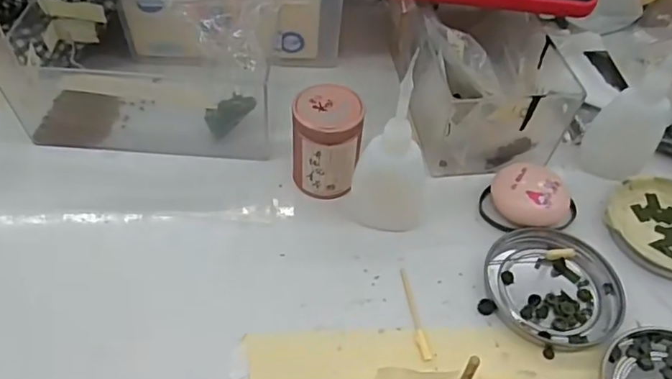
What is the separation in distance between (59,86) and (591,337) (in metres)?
0.406

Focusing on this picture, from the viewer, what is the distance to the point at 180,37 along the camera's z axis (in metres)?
0.413

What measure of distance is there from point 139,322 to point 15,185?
0.474 feet

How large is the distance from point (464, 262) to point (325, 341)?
10.2cm

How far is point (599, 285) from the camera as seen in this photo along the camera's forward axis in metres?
0.340

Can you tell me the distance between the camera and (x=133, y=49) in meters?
0.448

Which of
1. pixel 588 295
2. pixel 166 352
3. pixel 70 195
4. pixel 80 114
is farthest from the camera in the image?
pixel 80 114

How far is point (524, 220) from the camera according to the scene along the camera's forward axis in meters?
0.355

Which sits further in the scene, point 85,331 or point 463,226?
point 463,226

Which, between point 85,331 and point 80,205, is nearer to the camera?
point 85,331

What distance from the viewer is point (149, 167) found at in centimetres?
38.8

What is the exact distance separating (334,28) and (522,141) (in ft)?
0.569

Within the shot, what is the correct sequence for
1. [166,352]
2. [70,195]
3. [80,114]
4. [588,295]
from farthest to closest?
1. [80,114]
2. [70,195]
3. [588,295]
4. [166,352]

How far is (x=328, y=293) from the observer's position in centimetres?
32.8

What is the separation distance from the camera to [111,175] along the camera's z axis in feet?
1.249

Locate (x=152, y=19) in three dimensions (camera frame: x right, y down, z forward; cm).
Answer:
(-14.2, -13.1, 42.1)

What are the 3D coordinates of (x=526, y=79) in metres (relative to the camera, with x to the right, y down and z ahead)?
(0.150, -0.086, 0.436)

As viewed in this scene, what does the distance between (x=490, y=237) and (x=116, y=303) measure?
0.769 feet

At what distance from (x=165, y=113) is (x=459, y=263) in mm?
243

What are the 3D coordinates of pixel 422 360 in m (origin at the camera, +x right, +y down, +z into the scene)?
(0.047, 0.094, 0.301)

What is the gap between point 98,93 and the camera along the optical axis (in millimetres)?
421

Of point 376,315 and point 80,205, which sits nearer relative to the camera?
point 376,315

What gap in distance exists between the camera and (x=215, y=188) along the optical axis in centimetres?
37.9
